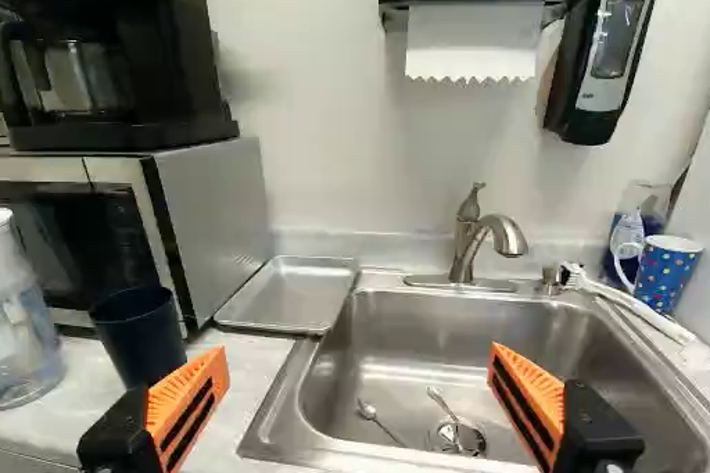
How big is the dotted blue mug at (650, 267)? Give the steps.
Real size ≈ 12.7 cm
Opposite edges: (636, 296), (668, 236)
Size in pixels = √((668 − 636)² + (296 − 236)²) = 68 px
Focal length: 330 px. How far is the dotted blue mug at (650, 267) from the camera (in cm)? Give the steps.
Distance from the camera = focal length × real size / size in pixels = 330 × 12.7 / 68 = 61.6 cm
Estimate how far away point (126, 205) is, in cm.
45.0
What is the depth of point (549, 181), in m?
0.752
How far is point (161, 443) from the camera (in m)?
0.121
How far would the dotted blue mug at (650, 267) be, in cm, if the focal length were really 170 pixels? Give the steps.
Distance from the camera = focal length × real size / size in pixels = 170 × 12.7 / 68 = 31.8 cm
